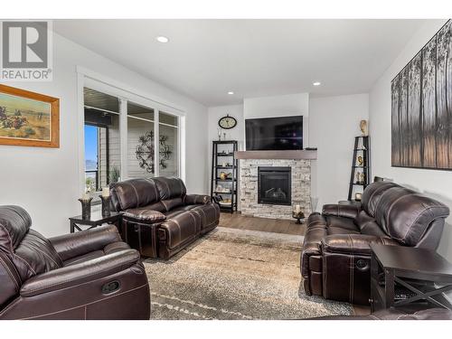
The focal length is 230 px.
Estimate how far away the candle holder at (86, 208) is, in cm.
270.3
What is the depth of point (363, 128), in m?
4.848
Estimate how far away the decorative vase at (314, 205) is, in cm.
500.4
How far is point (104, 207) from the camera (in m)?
2.877
